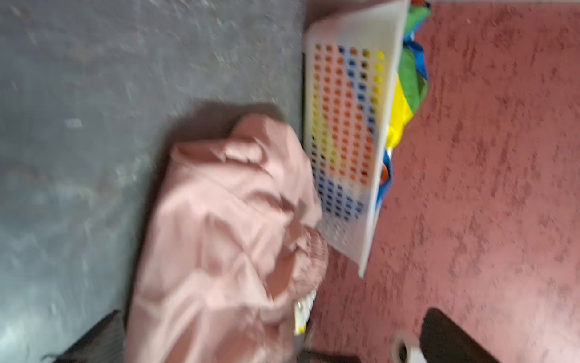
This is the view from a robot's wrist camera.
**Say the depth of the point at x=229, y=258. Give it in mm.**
210 millimetres.

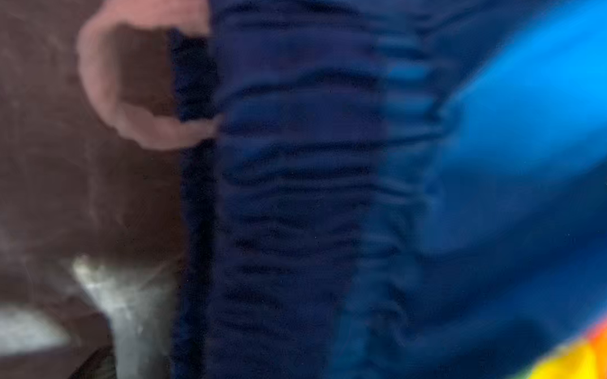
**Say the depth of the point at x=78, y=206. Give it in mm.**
79 millimetres.

